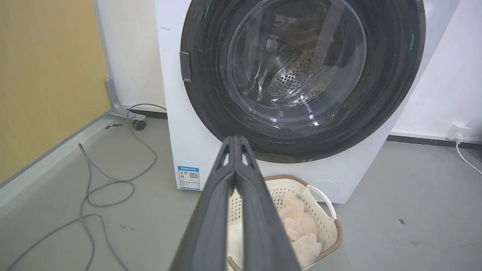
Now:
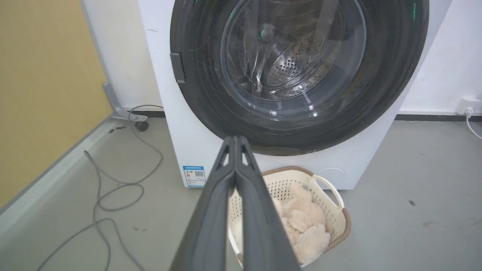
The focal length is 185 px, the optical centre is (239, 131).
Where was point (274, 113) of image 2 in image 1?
[274, 120]
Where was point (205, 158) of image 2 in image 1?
[201, 160]
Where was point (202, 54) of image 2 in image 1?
[211, 56]
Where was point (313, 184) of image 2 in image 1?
[306, 195]
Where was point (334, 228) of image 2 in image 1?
[325, 239]
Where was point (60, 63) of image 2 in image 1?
[65, 54]
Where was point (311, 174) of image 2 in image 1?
[306, 184]
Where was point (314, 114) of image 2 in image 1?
[315, 123]
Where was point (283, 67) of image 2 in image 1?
[284, 79]
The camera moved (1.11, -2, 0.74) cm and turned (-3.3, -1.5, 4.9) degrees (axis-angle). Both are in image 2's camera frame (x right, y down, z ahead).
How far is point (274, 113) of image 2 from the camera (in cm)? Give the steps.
Same point in image 1: (274, 120)
Lens distortion: small
Without the rotation = (274, 120) rotated by (3.3, 1.5, -4.9) degrees = (278, 106)
Disparity in y = 106 - 113 = -7 px, too small to triangulate
Depth by eye ≈ 50.2 cm
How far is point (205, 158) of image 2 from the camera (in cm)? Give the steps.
Same point in image 1: (201, 160)
Lens distortion: small
Without the rotation = (201, 160) rotated by (3.3, 1.5, -4.9) degrees = (208, 152)
Disparity in y = 152 - 158 = -6 px, too small to triangulate
Depth by eye ≈ 58.3 cm
